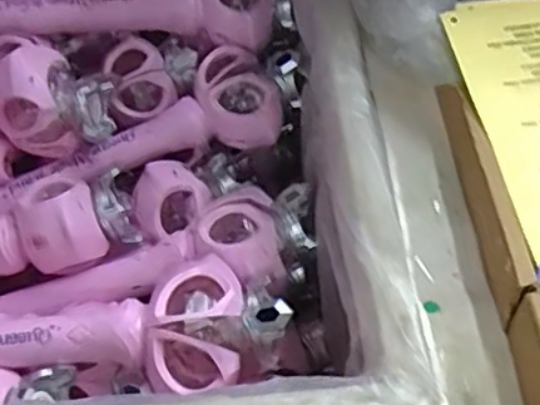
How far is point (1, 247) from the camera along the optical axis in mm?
648

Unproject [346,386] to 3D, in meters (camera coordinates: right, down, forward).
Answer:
(0.042, 0.103, 0.423)

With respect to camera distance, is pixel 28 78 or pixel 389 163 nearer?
pixel 389 163

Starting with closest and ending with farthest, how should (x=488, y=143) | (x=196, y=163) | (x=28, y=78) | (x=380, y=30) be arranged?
(x=488, y=143) → (x=380, y=30) → (x=28, y=78) → (x=196, y=163)

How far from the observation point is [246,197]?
25.49 inches

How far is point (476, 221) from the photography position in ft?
1.632

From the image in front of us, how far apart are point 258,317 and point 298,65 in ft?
0.929

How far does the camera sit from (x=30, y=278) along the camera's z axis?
2.187 ft

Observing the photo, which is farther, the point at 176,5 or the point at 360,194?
the point at 176,5

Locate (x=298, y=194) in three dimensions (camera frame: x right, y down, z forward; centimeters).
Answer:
(2.4, -0.6, 63.7)

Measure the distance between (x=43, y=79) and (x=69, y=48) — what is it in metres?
0.132

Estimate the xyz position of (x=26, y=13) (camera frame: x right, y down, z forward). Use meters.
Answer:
(-0.248, -0.193, 0.759)

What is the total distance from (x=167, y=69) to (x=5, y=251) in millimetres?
247

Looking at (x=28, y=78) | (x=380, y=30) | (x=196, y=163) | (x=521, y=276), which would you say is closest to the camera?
(x=521, y=276)

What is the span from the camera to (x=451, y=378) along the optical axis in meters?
0.456

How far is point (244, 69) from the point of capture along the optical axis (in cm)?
72.1

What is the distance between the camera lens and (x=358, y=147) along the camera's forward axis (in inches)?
20.69

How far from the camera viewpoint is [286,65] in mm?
727

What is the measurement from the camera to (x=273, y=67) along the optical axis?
0.740 meters

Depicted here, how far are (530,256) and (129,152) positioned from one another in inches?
16.27

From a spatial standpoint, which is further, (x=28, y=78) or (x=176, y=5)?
(x=176, y=5)

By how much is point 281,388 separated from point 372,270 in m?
0.094

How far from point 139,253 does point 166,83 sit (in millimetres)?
202
